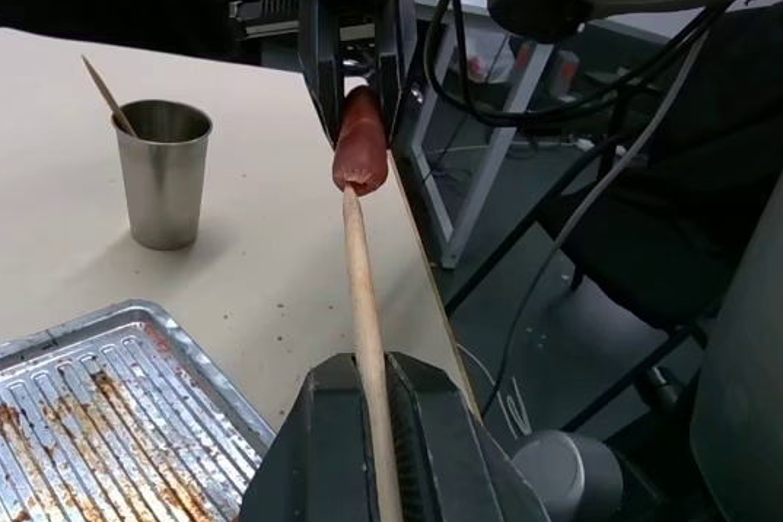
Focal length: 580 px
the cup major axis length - 4 inches
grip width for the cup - 2 inches
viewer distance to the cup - 14 inches
